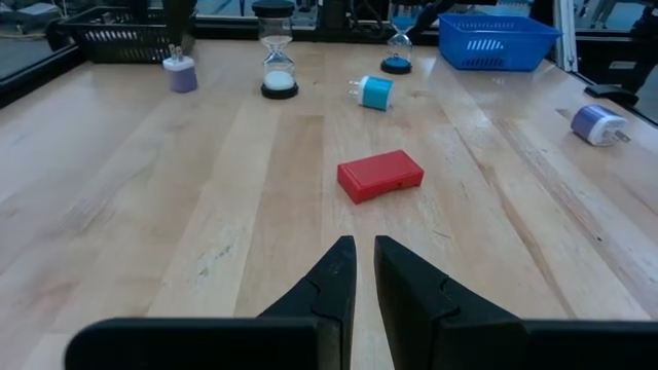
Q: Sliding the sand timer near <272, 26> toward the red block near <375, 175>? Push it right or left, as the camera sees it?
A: Right
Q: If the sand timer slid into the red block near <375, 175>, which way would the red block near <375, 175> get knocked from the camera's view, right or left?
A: Right
